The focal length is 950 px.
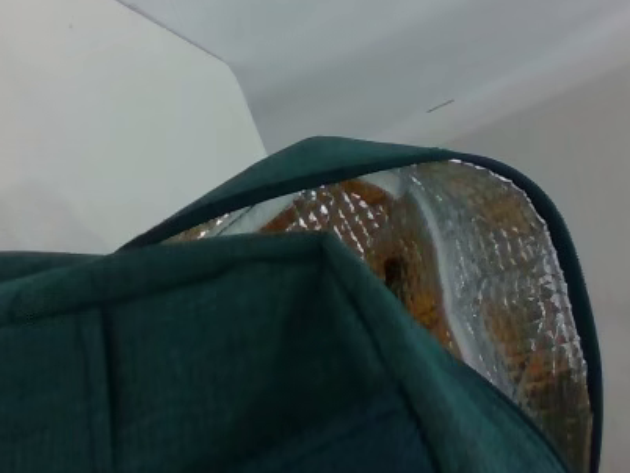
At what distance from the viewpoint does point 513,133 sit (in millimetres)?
1399

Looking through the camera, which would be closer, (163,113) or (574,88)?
(163,113)

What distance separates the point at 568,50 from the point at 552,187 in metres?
0.259

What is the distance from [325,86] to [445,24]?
0.143 meters

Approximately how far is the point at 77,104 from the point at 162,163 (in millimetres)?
99

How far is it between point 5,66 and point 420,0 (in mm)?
471

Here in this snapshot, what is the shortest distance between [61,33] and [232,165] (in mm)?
236

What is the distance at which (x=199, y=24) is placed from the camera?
746 millimetres

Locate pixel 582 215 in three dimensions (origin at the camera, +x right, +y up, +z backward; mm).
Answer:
(378, 31, -1389)

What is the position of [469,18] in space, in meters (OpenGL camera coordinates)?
(0.150, 0.214, -0.940)

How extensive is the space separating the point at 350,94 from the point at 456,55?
0.402ft

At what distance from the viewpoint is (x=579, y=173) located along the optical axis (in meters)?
1.383

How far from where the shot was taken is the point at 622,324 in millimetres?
1395

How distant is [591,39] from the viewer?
1178 millimetres

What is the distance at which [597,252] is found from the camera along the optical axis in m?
1.390

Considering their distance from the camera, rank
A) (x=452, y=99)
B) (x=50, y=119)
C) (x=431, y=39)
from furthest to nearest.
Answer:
(x=452, y=99)
(x=431, y=39)
(x=50, y=119)

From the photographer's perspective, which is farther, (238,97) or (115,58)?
(238,97)

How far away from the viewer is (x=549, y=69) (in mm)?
1245

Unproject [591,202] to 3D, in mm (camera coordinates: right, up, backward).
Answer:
(390, 48, -1384)

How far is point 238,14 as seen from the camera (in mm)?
749

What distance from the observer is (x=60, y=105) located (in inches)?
20.34

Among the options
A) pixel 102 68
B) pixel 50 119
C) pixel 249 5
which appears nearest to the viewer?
pixel 50 119

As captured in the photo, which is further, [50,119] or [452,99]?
[452,99]
